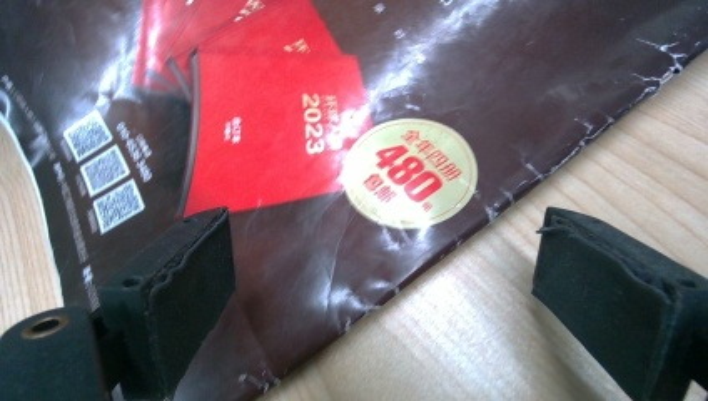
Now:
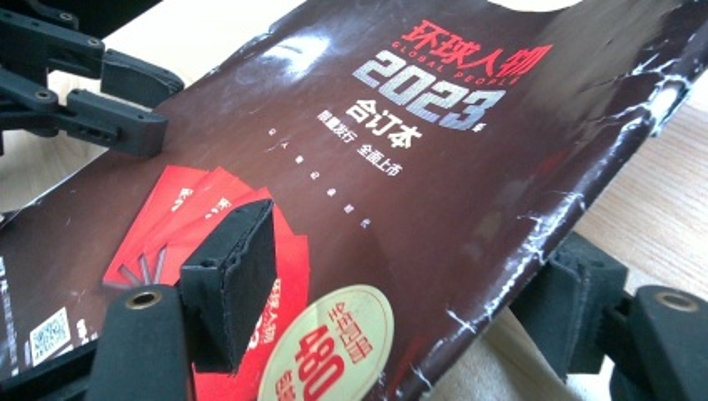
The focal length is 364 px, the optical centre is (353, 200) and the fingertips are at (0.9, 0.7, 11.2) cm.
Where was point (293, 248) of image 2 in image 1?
[343, 66]
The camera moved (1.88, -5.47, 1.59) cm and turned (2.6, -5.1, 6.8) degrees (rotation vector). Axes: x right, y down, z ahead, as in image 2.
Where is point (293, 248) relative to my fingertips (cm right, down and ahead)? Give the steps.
Match in image 1: (343, 66)
Lens distortion: small
Corrected for the turn = (343, 66) rotated by (-2.6, 5.1, -6.8) degrees = (361, 85)
Parallax in y = 85 - 248 = -163 px
Pixels from centre = 85 - 200 = -115 px
Depth = (focal length · move down - pixels from centre · move ahead) / parallax = (364 · (-5.47) - (-115) · 1.59) / (-163) = (-1991.08 - (-182.85)) / (-163) = -1808.23 / (-163) = 11.1 cm
Right of the camera = (x - centre x) · depth / focal length = (293 - 353) · 11.1 / 364 = -1.8 cm
Down from the camera = (y - centre y) · depth / focal length = (248 - 200) · 11.1 / 364 = 1.5 cm
Offset = (right, down, depth) - fingertips = (-1.8, 1.5, 11.1) - (0.9, 0.7, 11.2) = (-2.7, 0.8, -0.1) cm
Between the fingers? maybe
